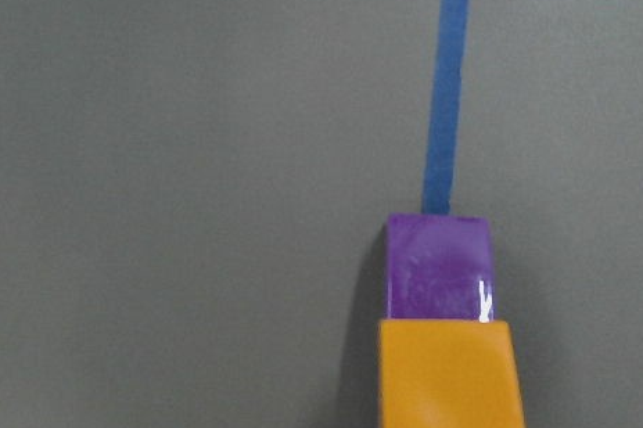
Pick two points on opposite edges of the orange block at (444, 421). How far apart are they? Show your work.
Real span ≈ 3.3 cm
Endpoints: (381, 421), (523, 421)
Span in pixels = 523 - 381 = 142 px
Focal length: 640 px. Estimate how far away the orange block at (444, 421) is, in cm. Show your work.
Depth = focal length × real span / span in pixels = 640 × 3.3 / 142 = 14.9 cm
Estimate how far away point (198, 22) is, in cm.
23.2
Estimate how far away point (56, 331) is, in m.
0.213
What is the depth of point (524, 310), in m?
0.212
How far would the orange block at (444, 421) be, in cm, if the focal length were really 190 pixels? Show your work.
Depth = focal length × real span / span in pixels = 190 × 3.3 / 142 = 4.4 cm
